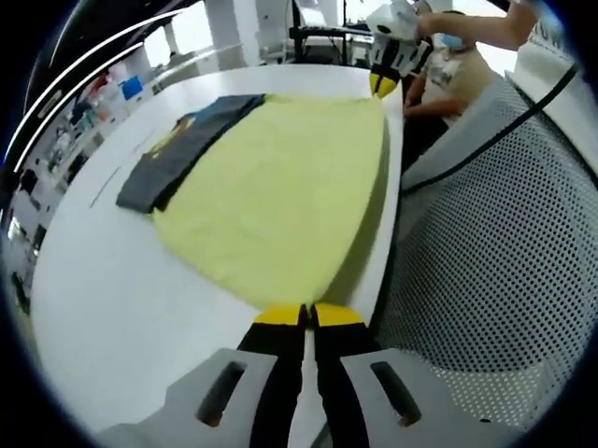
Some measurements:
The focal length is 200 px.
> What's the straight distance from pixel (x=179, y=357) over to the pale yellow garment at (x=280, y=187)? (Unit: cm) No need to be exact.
Best guess: 20 cm.
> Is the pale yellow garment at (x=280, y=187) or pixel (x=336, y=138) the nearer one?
The closer one is the pale yellow garment at (x=280, y=187).
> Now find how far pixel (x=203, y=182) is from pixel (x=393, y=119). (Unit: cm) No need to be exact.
About 31 cm apart.
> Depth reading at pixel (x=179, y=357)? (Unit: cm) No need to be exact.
I'd say 12 cm.
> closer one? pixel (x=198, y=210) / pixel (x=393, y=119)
Closer: pixel (x=198, y=210)
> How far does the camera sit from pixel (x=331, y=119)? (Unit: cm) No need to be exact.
The depth is 28 cm.
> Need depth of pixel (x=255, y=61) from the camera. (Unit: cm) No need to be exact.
About 280 cm from the camera.
